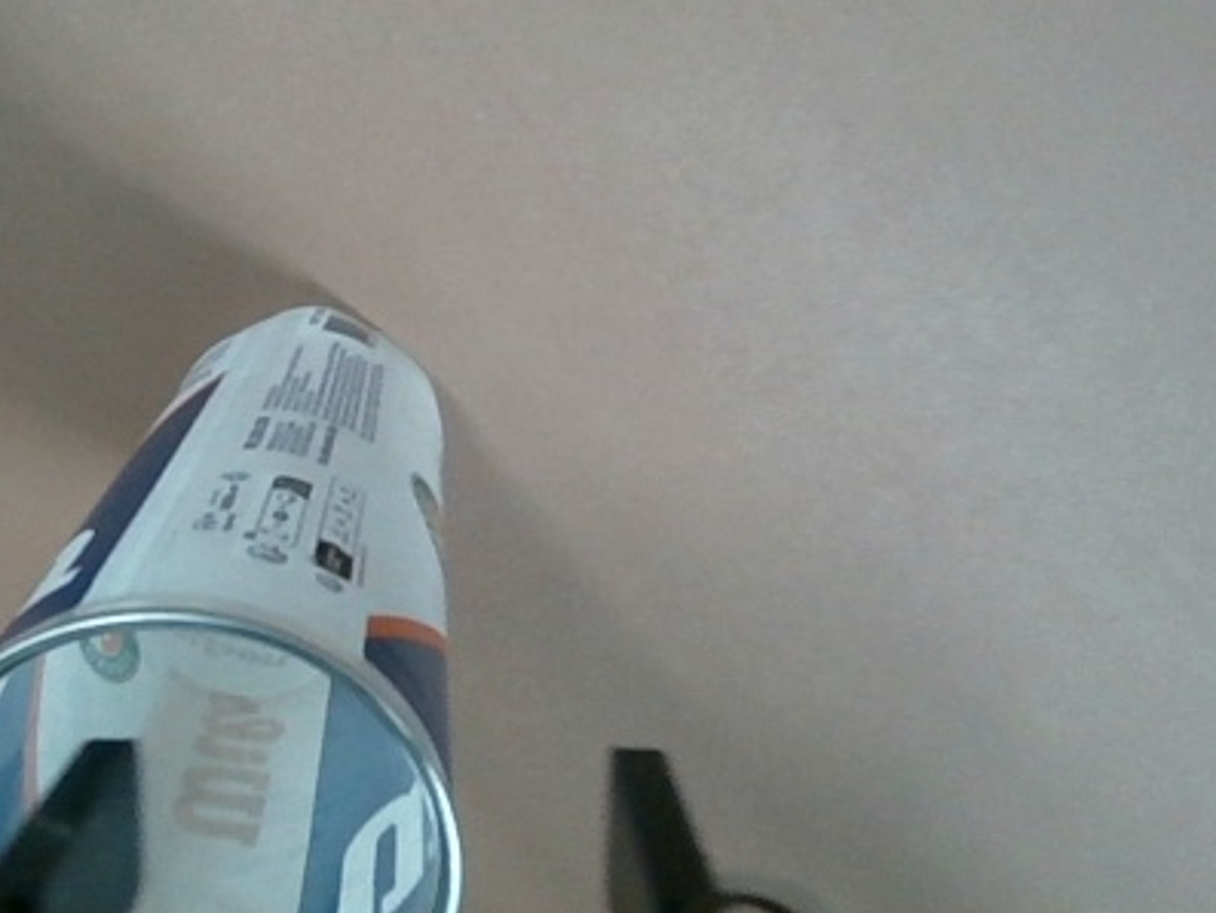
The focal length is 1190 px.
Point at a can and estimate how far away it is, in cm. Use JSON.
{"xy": [237, 620], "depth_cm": 16.0}
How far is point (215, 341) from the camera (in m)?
0.352
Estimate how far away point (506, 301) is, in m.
0.350
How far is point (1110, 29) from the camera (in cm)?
33.3
